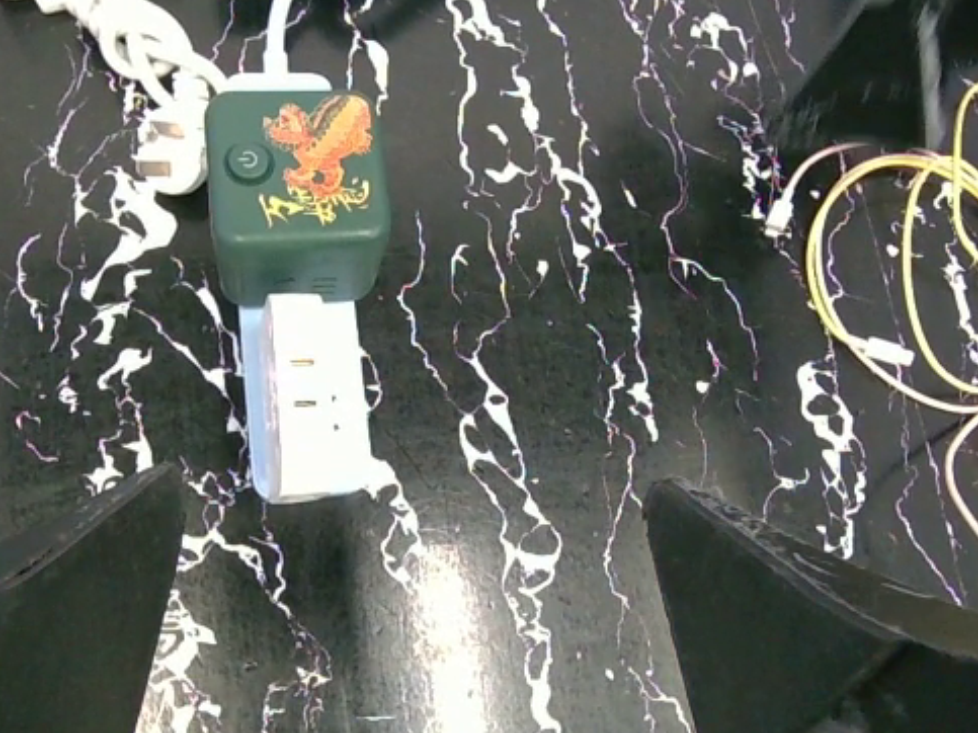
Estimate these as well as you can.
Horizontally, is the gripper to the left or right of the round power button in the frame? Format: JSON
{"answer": "right"}
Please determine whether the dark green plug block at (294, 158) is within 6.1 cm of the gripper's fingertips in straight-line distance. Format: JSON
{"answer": false}
